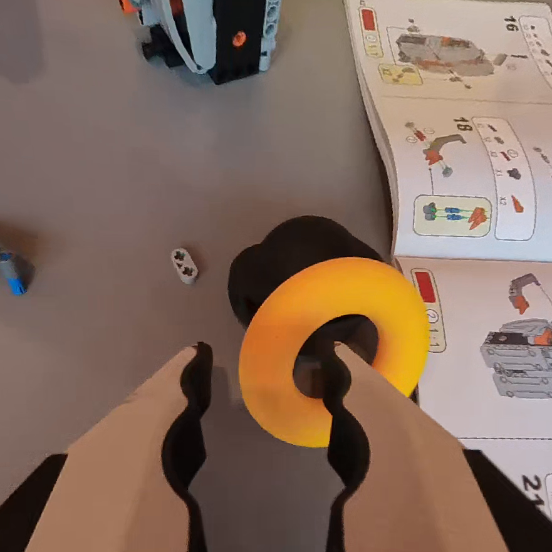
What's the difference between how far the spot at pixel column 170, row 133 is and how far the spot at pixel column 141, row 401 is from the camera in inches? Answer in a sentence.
The spot at pixel column 170, row 133 is farther from the camera than the spot at pixel column 141, row 401 by 6.1 inches.
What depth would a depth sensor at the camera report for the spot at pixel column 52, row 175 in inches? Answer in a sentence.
From where the picture was taken, the spot at pixel column 52, row 175 is about 9.3 inches away.
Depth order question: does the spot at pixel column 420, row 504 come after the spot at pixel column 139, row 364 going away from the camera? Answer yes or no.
no
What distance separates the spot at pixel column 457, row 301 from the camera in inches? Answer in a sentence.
The spot at pixel column 457, row 301 has a depth from the camera of 8.4 inches.
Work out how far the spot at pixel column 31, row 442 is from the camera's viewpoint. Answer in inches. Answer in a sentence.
The photo places the spot at pixel column 31, row 442 at a depth of 6.6 inches.
